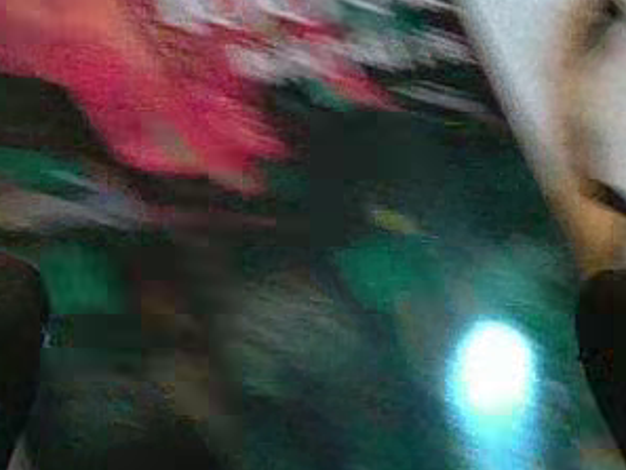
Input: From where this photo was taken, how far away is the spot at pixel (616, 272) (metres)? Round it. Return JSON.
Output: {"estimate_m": 0.10}
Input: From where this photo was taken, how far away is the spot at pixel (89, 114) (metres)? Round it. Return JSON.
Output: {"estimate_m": 0.17}
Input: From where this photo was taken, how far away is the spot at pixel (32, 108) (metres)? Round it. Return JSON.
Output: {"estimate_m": 0.17}
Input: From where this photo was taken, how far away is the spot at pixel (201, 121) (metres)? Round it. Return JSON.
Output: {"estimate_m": 0.18}
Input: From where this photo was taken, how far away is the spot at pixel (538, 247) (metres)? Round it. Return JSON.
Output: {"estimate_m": 0.21}
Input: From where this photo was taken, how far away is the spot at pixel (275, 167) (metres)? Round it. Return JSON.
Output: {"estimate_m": 0.19}
